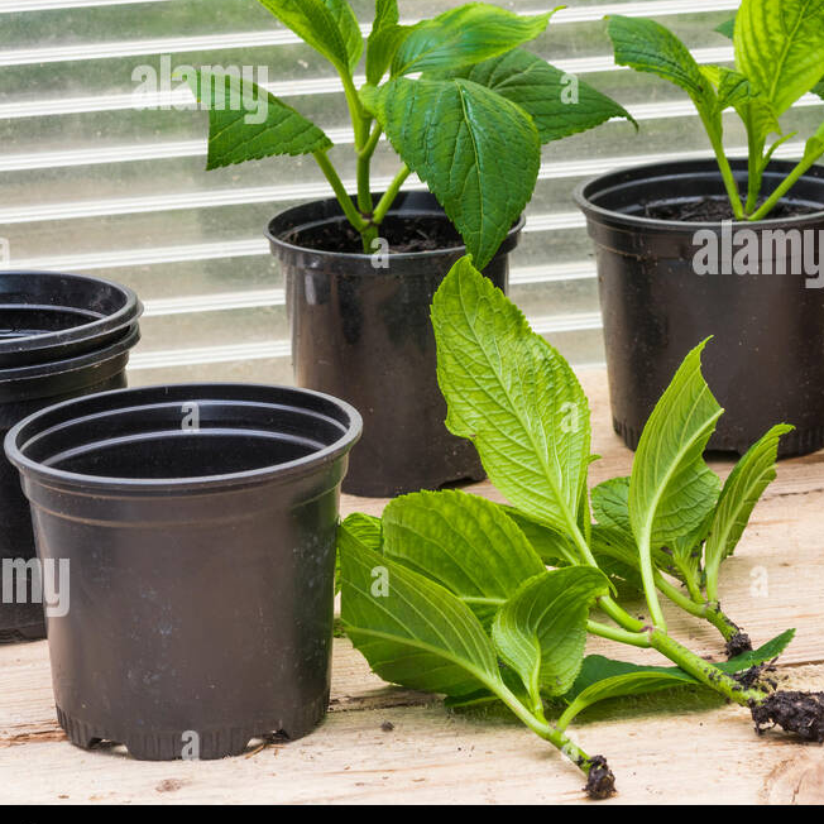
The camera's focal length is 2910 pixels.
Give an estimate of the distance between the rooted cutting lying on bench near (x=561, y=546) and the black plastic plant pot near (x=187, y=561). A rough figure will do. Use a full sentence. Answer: The direct distance between the rooted cutting lying on bench near (x=561, y=546) and the black plastic plant pot near (x=187, y=561) works out to 14 centimeters.
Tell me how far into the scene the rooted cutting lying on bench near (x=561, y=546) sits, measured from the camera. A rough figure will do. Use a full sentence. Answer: The rooted cutting lying on bench near (x=561, y=546) has a depth from the camera of 98 centimeters.
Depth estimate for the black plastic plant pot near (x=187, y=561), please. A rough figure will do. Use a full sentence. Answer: The camera sees the black plastic plant pot near (x=187, y=561) at a depth of 89 centimeters.
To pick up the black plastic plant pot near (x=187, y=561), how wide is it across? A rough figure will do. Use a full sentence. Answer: The real width of the black plastic plant pot near (x=187, y=561) is roughly 12 centimeters.
